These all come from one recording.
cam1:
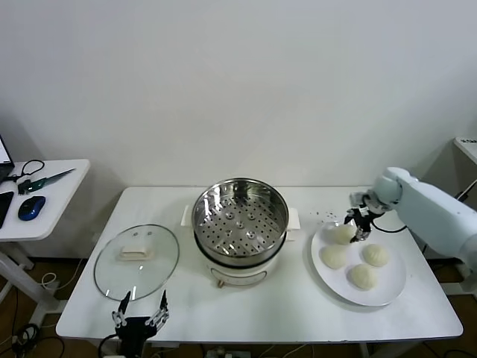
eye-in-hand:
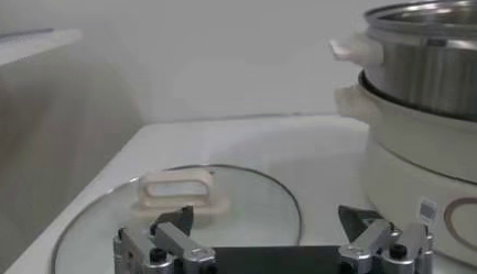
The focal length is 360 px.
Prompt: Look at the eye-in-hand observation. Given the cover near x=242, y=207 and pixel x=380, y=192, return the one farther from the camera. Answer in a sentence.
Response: I'd go with the cover near x=242, y=207.

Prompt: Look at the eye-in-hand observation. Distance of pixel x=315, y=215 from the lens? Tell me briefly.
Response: About 43.4 centimeters from the camera.

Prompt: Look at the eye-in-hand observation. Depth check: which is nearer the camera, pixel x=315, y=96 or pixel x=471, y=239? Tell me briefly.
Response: Pixel x=471, y=239, it seems.

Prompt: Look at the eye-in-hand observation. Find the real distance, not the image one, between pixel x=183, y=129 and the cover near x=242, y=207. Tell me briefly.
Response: Estimated: 30.9 centimeters.

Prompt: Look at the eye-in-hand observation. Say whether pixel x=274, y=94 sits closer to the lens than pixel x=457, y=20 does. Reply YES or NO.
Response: NO

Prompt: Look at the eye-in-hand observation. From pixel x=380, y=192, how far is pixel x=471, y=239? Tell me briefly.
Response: Around 9.6 centimeters, point to point.

